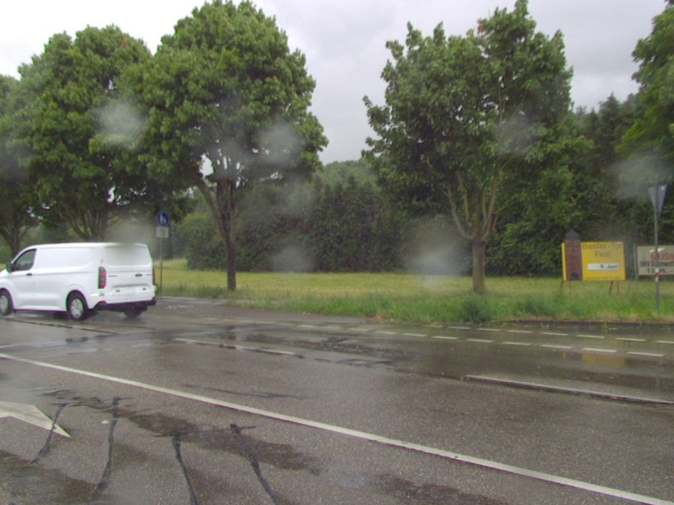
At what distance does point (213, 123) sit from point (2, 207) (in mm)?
21364

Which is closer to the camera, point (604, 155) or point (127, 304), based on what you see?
point (127, 304)

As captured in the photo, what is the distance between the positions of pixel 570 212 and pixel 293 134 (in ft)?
95.9

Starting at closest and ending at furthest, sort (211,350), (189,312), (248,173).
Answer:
(211,350) → (189,312) → (248,173)

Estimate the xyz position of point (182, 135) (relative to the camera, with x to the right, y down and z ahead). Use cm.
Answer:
(-524, -385, 2165)

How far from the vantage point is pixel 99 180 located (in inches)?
1064

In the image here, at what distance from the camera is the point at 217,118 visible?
70.4 ft

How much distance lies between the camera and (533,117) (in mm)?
21552

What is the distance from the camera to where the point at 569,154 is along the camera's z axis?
66.8ft

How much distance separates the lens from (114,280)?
1493cm

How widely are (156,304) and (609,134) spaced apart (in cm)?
3926

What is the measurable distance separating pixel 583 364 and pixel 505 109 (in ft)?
29.4

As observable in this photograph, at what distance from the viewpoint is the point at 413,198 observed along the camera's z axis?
22.1 m

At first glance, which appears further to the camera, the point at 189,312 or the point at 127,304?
the point at 189,312

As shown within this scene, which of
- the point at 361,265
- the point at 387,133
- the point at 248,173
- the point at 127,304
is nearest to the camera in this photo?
the point at 127,304

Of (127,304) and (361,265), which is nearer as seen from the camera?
(127,304)

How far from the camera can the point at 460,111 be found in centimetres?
1977

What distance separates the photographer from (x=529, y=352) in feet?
50.9

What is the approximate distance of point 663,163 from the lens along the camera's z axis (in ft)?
71.0

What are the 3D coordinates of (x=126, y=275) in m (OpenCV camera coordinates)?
(-4.95, 0.53, 14.94)

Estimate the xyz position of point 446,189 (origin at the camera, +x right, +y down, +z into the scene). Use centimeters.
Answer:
(357, -201, 2174)

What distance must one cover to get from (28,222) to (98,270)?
875 inches

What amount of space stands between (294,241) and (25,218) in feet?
103
